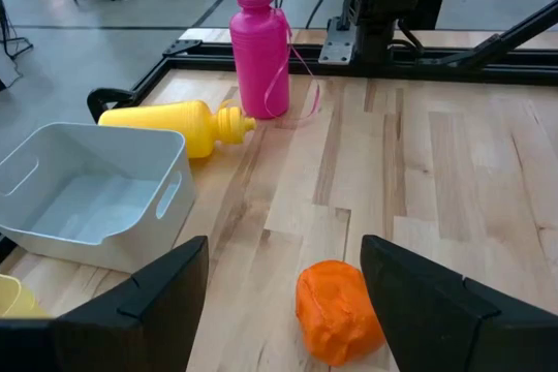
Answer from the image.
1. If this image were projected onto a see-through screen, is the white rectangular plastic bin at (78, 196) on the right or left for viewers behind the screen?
Right
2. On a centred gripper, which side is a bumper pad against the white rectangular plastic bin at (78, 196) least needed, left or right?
Right
